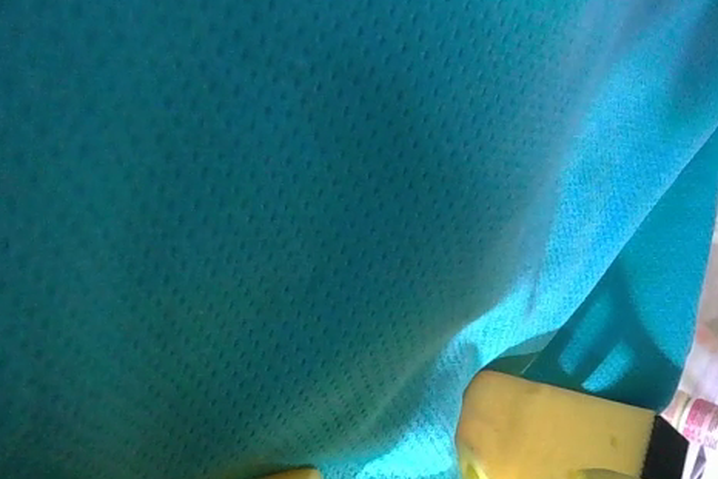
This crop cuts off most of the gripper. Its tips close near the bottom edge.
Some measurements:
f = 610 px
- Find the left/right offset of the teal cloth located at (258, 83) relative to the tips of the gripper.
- 1.9 cm to the left
